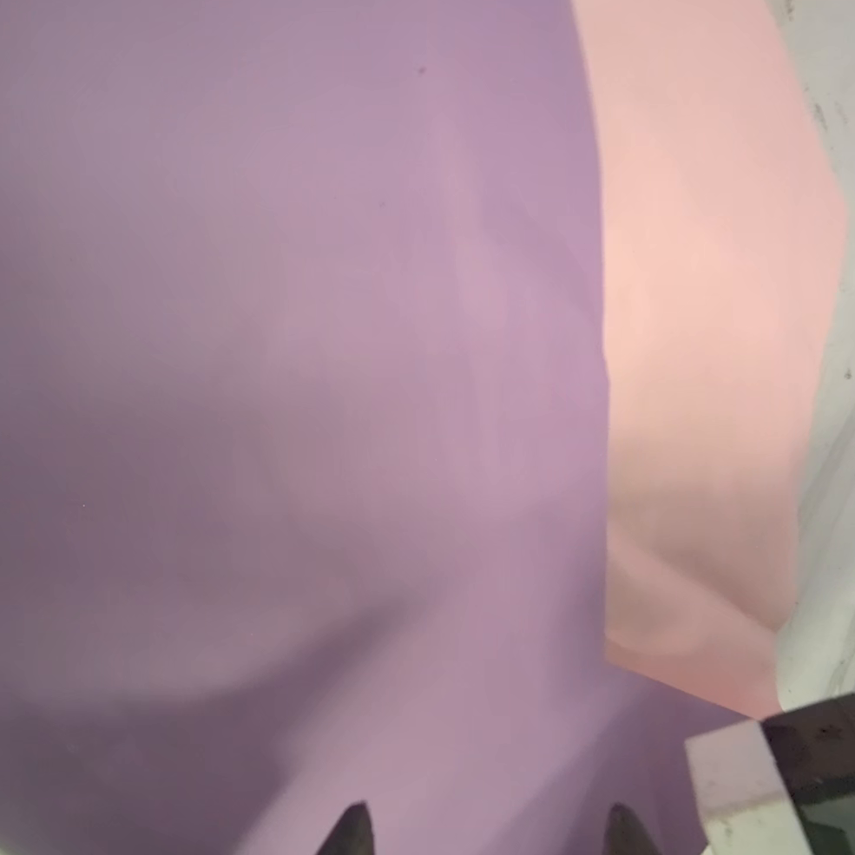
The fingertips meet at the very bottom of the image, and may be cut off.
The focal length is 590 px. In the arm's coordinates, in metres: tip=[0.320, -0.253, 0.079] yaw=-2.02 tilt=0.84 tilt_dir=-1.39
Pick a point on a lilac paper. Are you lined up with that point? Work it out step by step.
Lilac paper: pixel (142, 404)
Spot straight below the gripper: (315, 733)
Gap right in the picture: about -0.037 m
Gap up in the picture: about 0.070 m
Picture right, in the arm's axes = (cos(yaw), sin(yaw)) = (cos(-2.02), sin(-2.02)) = (-0.434, -0.901)
Picture up, in the arm's axes = (-sin(yaw), cos(yaw)) = (0.901, -0.434)
Move = gap right * picture right + gap up * picture up = -0.037 * (-0.434, -0.901) + 0.070 * (0.901, -0.434) = (0.079, 0.003) m
Target = tip + move = (0.320, -0.253) + (0.079, 0.003) = (0.399, -0.250) m
Length of the move = sqrt(0.079^2 + 0.003^2) = 0.079 m
Lined up (within 0.02 m)? 0.079 >= 0.02, so no
